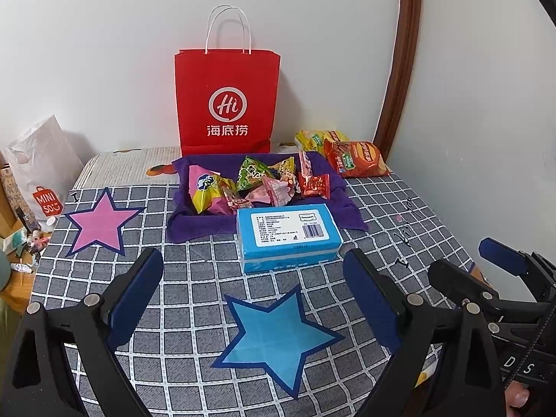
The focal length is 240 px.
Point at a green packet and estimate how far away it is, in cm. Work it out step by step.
Location: (251, 172)
Edge pixels: (238, 179), (264, 164)
Apparent size = sqrt((264 - 238)^2 + (179 - 164)^2) = 30 px
True size: about 6.2 cm
Distance from the camera = focal length * true size / apparent size = 240 * 6.2 / 30 = 49.6 cm
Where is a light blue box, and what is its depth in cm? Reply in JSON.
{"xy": [287, 236], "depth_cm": 33.9}
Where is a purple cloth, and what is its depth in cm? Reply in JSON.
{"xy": [185, 225], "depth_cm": 38.1}
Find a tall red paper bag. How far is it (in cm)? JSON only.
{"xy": [226, 89], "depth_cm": 47.3}
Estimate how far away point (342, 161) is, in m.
0.558
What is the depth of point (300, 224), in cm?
35.7
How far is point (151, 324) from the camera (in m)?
0.255
